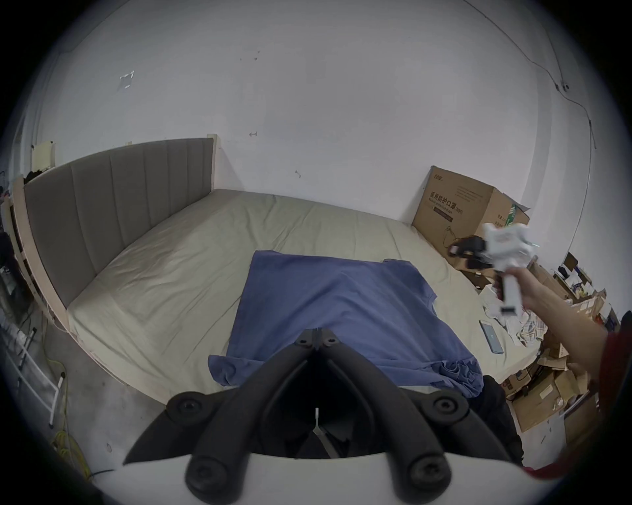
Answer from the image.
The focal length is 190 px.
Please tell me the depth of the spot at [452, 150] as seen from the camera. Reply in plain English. The spot at [452, 150] has a depth from the camera of 102.2 cm.
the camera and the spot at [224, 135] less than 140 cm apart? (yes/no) Yes.
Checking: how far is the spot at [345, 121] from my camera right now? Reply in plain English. The spot at [345, 121] sits 96.8 cm from the camera.
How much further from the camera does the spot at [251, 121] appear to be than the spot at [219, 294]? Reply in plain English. Subtracting the depth of the spot at [219, 294] from that of the spot at [251, 121] gives 52.7 cm.
